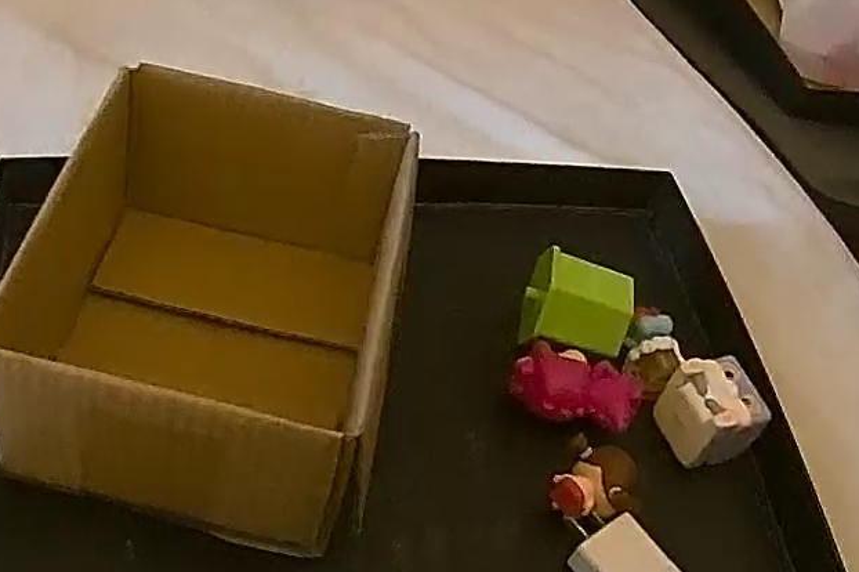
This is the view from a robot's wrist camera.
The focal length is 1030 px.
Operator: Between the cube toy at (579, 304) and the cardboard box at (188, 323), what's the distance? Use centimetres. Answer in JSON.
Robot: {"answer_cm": 20.3}
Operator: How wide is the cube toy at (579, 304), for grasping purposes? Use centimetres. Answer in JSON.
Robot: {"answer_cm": 5.8}
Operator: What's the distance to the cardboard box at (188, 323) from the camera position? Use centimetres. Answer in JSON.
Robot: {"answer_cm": 52.6}
